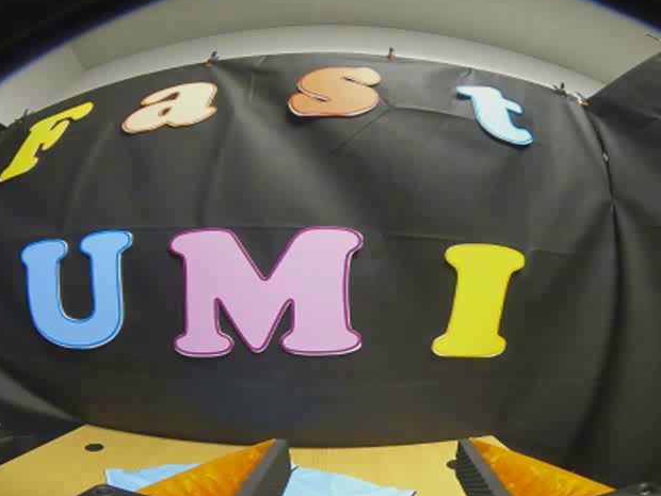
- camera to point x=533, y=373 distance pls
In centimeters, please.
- The camera is 58.8 centimeters from point x=533, y=373.
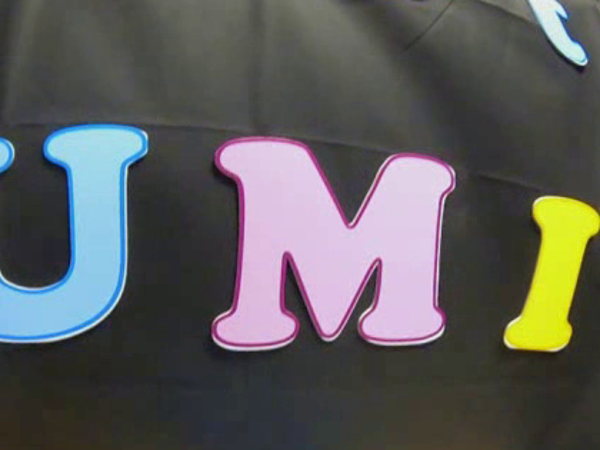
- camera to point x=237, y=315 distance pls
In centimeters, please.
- The camera is 57.3 centimeters from point x=237, y=315.
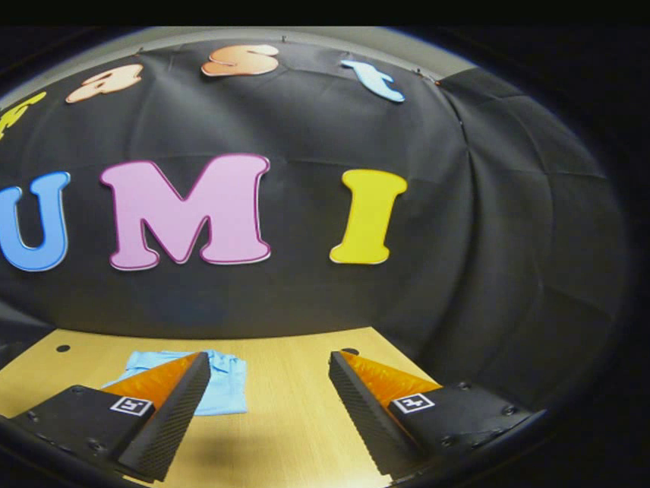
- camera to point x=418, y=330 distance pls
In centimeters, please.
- The camera is 73.3 centimeters from point x=418, y=330.
